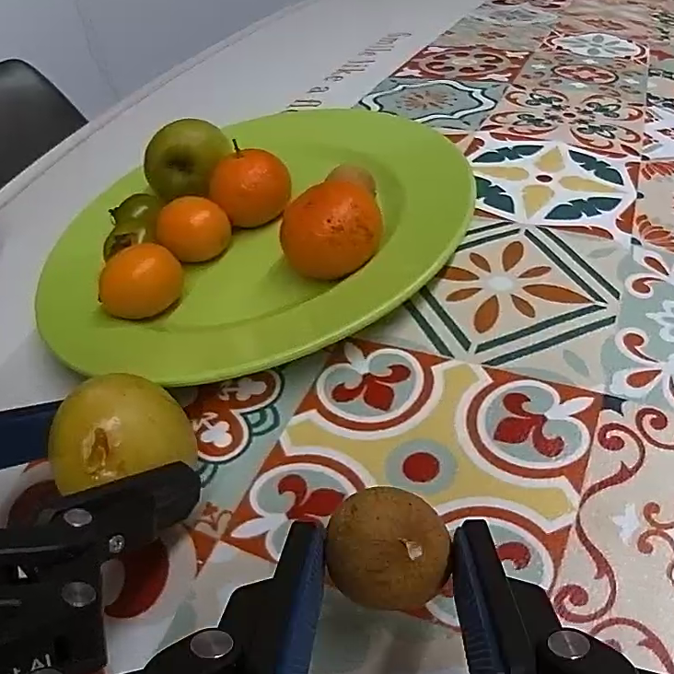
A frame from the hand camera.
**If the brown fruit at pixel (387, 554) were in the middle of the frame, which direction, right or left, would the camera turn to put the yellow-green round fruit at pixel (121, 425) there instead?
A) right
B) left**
B) left

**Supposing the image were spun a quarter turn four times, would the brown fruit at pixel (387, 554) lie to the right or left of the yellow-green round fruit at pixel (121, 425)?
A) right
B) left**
A) right

